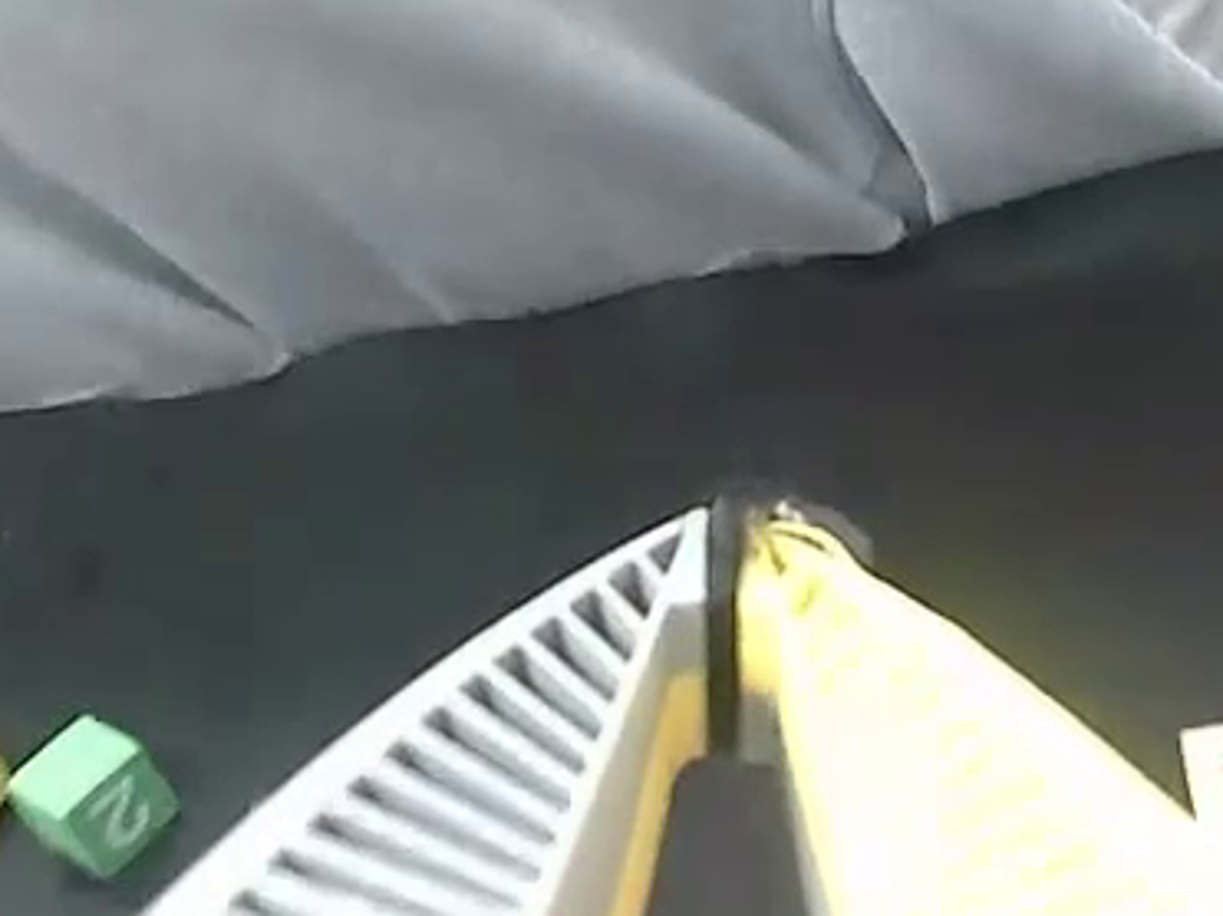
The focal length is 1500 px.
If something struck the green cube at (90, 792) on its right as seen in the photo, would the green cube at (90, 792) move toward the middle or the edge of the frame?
the edge
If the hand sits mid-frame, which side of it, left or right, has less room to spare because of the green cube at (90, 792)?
left
